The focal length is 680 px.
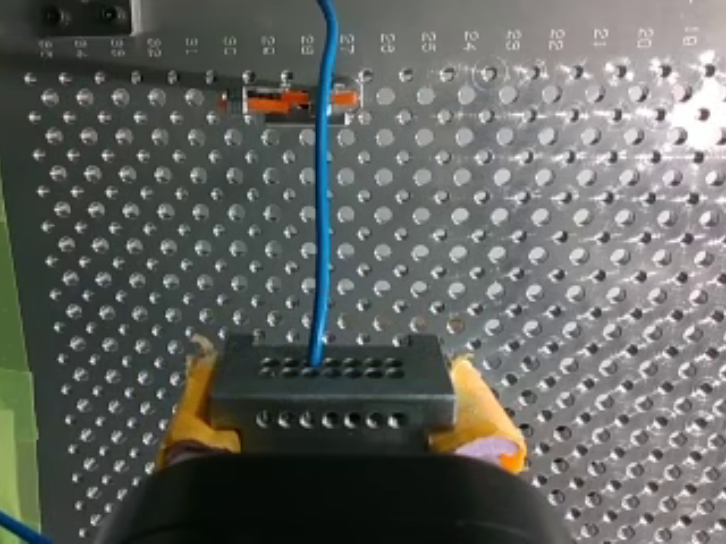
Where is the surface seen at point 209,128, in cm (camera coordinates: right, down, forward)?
(-8.1, -7.6, 35.9)

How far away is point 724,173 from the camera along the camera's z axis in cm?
34.5

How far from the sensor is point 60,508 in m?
0.426

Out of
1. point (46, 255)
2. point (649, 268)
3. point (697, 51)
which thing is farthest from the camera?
point (46, 255)

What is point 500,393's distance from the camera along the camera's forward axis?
0.383 meters

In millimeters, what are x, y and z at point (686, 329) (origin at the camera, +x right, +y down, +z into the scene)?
(167, 30, 366)

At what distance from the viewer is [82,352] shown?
0.397m

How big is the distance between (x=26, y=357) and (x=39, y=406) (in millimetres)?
33

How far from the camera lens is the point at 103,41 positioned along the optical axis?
35.2cm

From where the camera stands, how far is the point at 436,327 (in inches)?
14.83

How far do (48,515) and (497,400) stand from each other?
11.61 inches

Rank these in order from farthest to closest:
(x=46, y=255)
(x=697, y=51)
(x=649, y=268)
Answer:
(x=46, y=255) → (x=649, y=268) → (x=697, y=51)

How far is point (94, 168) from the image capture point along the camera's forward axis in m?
0.369

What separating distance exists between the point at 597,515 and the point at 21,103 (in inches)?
15.52

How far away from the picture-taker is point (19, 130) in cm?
36.7

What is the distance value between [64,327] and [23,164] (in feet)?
0.316

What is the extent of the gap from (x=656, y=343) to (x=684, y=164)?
0.093m

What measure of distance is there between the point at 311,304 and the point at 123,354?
0.391ft

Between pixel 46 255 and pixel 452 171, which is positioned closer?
pixel 452 171

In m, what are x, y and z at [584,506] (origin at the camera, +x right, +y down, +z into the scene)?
(0.125, 0.134, 0.395)

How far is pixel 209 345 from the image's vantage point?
0.375 metres

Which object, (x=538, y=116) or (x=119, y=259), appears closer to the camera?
(x=538, y=116)
